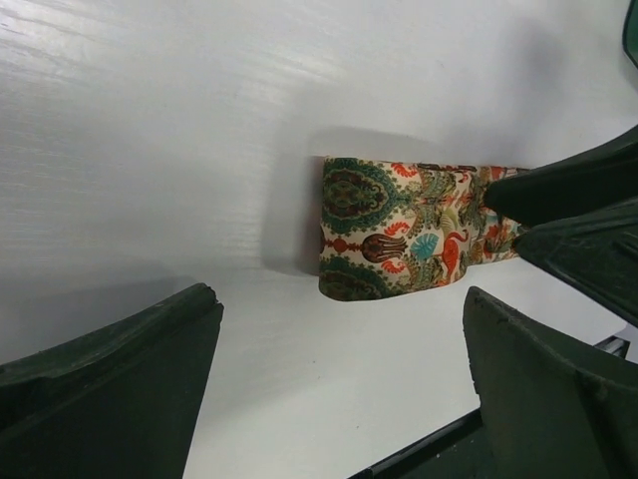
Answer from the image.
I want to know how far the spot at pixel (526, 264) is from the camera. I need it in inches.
13.7 in from the camera.
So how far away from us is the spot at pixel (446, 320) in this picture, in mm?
The spot at pixel (446, 320) sits about 286 mm away.
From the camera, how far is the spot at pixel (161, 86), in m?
The spot at pixel (161, 86) sits about 0.136 m away.
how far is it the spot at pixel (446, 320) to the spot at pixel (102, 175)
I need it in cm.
That's roughly 22.7 cm.
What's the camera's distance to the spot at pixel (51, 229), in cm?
Depth: 12.8 cm.
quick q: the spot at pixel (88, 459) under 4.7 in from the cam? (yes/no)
Yes
